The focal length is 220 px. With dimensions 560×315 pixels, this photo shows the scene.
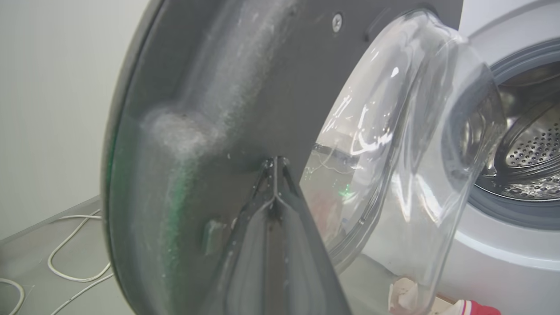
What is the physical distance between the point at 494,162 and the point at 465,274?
27.6cm

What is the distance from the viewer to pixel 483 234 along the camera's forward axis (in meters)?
0.457

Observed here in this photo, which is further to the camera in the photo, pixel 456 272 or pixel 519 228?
pixel 456 272

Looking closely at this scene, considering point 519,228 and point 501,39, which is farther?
point 519,228

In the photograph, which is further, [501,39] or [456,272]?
[456,272]

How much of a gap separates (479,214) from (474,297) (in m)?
0.236

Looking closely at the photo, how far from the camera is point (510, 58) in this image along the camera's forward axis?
1.080ft

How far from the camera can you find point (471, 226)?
0.465m

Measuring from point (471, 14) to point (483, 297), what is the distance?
615 millimetres

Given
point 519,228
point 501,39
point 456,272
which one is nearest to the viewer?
point 501,39

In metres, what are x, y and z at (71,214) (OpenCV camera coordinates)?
(-0.807, 0.223, 0.820)

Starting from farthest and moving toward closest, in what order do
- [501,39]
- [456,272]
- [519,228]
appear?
[456,272]
[519,228]
[501,39]

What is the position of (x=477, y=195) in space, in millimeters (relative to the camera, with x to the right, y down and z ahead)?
(406, 80, 441)

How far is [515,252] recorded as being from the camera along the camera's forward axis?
0.433 meters

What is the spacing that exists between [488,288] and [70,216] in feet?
4.392

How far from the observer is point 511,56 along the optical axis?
0.328m

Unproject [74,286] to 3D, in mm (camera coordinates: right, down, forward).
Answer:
(-598, 377, 613)

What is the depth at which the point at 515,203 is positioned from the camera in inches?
16.77

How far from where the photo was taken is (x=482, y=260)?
467mm

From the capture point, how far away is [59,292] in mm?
596

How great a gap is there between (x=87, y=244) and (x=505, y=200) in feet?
3.889

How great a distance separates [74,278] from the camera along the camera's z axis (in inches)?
24.77

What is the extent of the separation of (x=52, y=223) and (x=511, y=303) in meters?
1.437
